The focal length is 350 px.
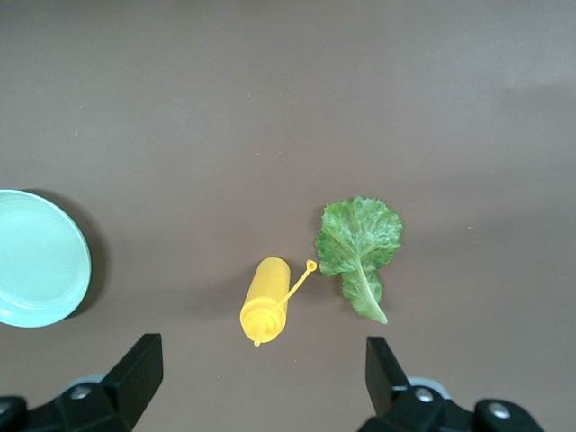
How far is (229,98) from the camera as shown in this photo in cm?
44.7

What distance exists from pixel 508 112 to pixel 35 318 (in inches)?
27.99

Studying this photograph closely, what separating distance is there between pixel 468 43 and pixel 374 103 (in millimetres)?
132

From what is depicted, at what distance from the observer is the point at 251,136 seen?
456mm

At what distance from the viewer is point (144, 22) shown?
1.416 feet

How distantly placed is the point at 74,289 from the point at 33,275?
66 millimetres

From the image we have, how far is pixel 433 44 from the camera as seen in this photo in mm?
426

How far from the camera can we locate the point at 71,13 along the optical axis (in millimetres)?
432

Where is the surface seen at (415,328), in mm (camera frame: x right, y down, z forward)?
(182, 161, 506)

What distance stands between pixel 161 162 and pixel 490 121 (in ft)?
1.422

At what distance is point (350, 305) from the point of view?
50.2cm

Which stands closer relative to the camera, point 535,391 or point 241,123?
point 241,123

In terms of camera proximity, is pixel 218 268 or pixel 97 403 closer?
pixel 97 403

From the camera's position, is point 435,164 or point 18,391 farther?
point 18,391

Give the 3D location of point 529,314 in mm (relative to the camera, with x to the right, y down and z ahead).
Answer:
(344, 140, 495)

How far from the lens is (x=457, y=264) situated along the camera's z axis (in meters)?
0.483

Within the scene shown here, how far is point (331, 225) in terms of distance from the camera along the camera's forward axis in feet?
1.477

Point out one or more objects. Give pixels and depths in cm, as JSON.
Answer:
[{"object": "lettuce leaf", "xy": [360, 244], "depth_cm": 45.8}, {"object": "yellow squeeze bottle", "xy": [265, 310], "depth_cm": 34.6}, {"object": "mint-green plate", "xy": [36, 256], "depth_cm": 49.4}]
